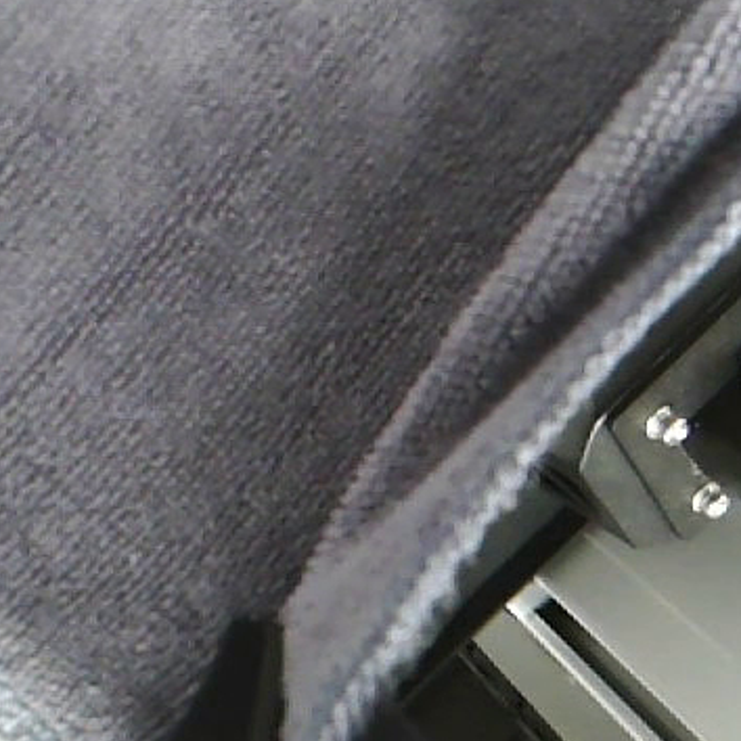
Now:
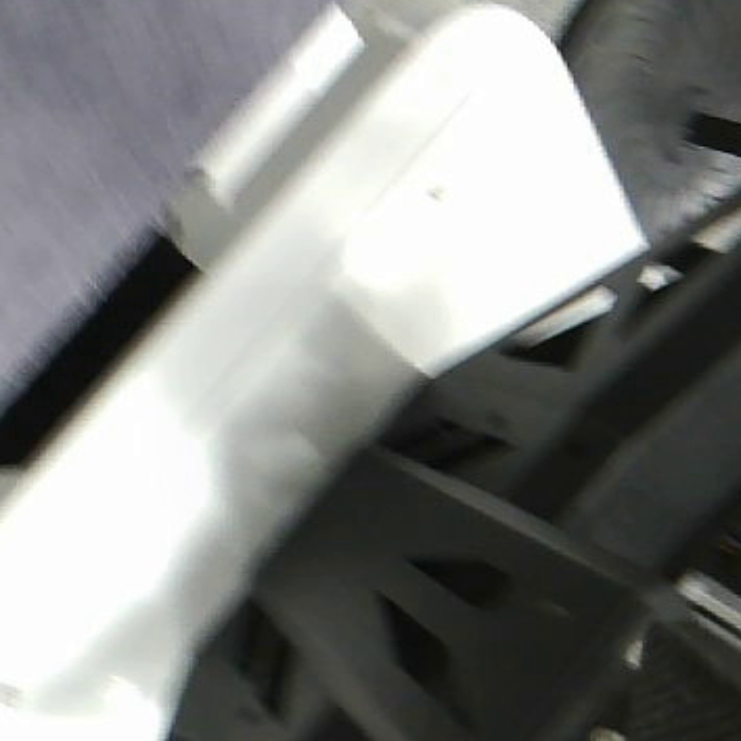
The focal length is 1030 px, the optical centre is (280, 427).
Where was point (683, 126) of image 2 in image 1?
out of view
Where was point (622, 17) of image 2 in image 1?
out of view
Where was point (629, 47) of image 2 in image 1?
out of view
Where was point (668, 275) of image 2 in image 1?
out of view
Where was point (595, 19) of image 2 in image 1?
out of view
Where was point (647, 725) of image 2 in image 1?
on the gripper
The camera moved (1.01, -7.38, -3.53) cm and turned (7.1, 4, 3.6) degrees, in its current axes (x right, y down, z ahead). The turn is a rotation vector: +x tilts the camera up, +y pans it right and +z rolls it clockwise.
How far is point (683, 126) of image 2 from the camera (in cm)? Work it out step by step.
Match in image 1: out of view, so can't triangulate
Depth by eye ≈ 138.6 cm
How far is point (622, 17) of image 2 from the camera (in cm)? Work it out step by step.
Match in image 1: out of view, so can't triangulate
Depth by eye ≈ 124.0 cm
